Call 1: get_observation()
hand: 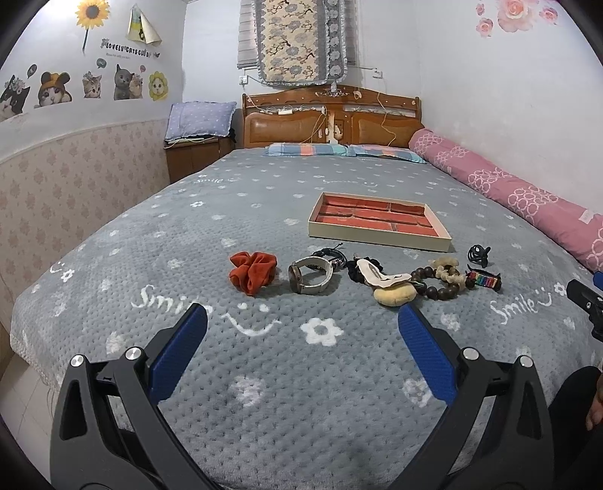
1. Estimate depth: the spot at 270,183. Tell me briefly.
0.928 m or so.
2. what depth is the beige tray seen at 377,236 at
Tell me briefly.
0.477 m.
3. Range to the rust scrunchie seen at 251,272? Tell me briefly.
Estimated at 0.327 m.
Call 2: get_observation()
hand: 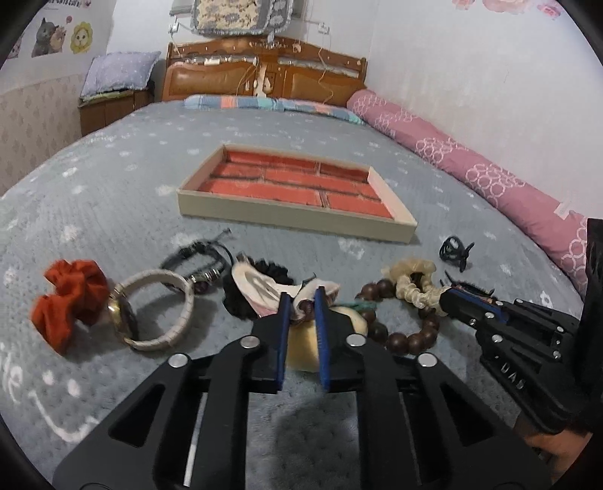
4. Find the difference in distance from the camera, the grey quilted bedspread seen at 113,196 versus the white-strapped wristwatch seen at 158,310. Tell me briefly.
Just about 0.114 m.
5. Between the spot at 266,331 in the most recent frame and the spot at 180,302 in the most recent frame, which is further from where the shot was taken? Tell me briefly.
The spot at 180,302 in the most recent frame is deeper.
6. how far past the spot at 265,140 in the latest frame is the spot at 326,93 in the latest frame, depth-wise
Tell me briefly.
Something like 1.027 m.
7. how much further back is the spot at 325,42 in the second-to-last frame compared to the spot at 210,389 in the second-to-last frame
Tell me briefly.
1.423 m, approximately.
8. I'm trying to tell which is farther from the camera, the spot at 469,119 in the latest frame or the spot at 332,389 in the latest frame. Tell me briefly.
The spot at 469,119 in the latest frame sits farther back.
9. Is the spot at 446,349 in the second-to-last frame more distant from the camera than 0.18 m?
No.
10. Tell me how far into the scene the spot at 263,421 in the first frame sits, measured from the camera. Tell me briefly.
It's about 0.172 m away.
